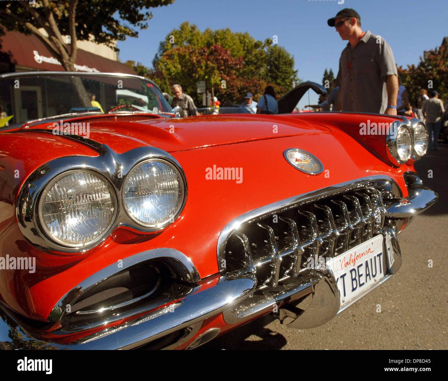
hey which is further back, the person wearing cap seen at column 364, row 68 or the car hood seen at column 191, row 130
the person wearing cap
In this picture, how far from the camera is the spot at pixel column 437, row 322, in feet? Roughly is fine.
7 feet
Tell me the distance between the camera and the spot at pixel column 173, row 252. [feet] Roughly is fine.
5 feet
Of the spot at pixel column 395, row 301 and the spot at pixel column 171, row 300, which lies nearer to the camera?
the spot at pixel column 171, row 300
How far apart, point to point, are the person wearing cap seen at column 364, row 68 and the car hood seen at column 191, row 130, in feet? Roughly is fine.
5 feet
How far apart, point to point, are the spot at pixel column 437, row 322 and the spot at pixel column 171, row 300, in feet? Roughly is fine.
4 feet
